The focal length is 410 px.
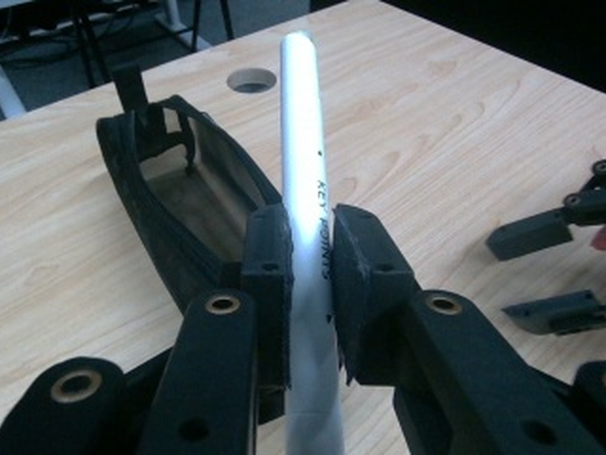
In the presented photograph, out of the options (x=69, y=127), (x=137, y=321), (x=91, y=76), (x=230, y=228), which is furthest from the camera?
(x=91, y=76)

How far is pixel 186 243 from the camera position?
0.175 metres

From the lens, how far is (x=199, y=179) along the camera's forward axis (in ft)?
0.967

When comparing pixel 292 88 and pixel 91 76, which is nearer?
pixel 292 88

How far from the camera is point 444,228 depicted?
0.288m

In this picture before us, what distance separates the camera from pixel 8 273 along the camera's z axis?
9.66 inches

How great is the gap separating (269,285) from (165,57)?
1.746 m

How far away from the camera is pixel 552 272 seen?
0.883 ft

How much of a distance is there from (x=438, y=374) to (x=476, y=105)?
379 millimetres

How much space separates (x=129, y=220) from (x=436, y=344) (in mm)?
258

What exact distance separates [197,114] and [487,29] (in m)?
0.859

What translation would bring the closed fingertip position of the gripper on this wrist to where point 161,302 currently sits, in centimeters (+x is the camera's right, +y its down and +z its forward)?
(-8.5, 3.7, 12.5)

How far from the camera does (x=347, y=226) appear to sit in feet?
0.302

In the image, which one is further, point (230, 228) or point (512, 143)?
point (512, 143)

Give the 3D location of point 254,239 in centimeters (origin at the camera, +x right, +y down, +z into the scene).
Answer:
(-1.0, 0.3, 8.6)

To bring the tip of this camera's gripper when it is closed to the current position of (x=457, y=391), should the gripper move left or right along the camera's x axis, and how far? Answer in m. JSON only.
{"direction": "right", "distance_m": 0.020}

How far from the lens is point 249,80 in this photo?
428 millimetres

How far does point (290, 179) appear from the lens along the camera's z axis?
0.359ft

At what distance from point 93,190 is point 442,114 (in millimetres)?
301

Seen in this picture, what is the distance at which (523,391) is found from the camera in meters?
0.056

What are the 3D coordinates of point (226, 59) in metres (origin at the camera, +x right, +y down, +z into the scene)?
(-0.082, -0.178, 0.430)

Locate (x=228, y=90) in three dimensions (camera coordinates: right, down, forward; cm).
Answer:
(-7.3, -13.3, 39.2)

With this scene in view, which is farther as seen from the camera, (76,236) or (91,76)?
(91,76)

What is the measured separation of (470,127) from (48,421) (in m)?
0.378

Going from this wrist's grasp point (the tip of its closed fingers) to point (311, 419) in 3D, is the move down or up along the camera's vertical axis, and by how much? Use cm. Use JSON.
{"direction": "down", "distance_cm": 3.2}

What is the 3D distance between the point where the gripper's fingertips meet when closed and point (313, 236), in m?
0.015

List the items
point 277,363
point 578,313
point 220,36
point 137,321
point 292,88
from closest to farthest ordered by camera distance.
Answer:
point 277,363 < point 292,88 < point 578,313 < point 137,321 < point 220,36
